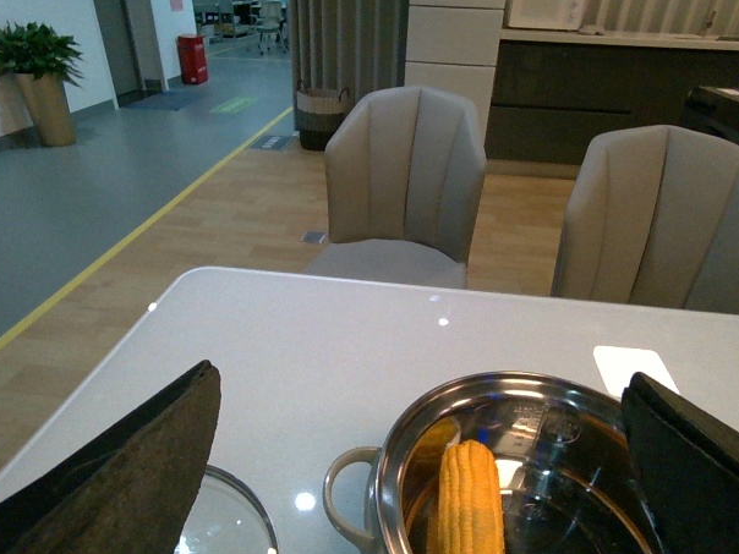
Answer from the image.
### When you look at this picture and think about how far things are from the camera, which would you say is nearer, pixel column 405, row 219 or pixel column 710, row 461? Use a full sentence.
Between pixel column 405, row 219 and pixel column 710, row 461, the one that comes first in depth is pixel column 710, row 461.

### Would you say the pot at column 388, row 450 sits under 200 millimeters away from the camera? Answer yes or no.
no

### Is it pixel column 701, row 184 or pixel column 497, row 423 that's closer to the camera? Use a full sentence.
Weighing pixel column 701, row 184 against pixel column 497, row 423 for camera distance, the nearer is pixel column 497, row 423.

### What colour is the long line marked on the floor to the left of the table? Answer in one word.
Yellow

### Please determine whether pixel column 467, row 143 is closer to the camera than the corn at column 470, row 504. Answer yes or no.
no

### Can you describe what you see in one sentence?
A shiny metal pot with an ear of corn in it sits on a glossy white table, with grey padded chairs behind it and a grey-floored walkway with a potted plant in the background.

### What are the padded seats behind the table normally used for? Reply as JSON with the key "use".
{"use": "sitting on"}

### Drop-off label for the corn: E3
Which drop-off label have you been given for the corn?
The drop-off label for the corn is E3.

